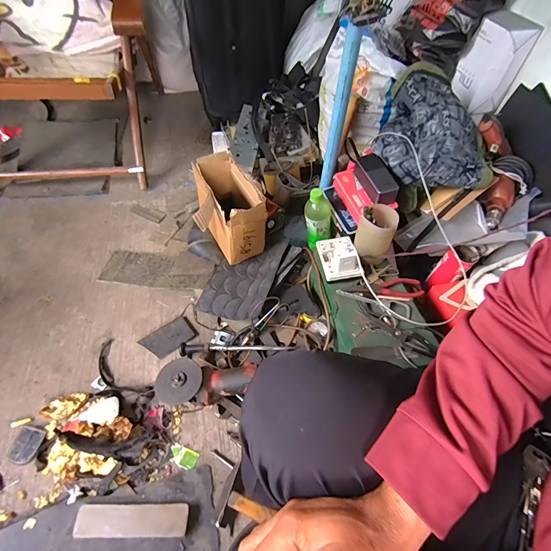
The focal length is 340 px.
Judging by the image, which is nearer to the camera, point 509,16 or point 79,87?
point 509,16

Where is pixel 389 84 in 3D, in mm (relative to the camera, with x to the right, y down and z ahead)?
(280, -470, 840)

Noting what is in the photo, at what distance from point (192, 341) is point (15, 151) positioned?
0.897 meters

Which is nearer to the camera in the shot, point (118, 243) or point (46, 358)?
point (46, 358)

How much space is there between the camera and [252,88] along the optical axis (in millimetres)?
1121

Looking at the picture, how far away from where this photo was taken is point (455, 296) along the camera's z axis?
0.754 metres

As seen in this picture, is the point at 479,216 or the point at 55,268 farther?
the point at 55,268

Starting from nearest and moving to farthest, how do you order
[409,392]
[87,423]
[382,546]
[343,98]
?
[382,546] → [409,392] → [87,423] → [343,98]

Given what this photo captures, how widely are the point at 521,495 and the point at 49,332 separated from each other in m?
0.877

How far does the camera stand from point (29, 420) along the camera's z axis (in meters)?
0.657

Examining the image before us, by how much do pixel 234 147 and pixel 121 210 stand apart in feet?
1.287

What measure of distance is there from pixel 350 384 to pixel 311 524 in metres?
0.104

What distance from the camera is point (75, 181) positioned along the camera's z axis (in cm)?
106.2

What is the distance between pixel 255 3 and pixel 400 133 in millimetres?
591

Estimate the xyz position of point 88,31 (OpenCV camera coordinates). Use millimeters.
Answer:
(-526, -687, 961)

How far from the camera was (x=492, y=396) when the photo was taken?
0.858ft

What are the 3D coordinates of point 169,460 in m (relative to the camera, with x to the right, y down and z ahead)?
(-0.198, 0.345, 0.636)

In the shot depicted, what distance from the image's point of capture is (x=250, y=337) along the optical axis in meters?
0.761

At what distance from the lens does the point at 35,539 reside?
54.6cm

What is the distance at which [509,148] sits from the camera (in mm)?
791

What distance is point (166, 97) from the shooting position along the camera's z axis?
4.608 feet

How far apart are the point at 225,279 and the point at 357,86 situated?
1.904 ft

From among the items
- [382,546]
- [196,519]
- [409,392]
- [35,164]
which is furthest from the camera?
[35,164]
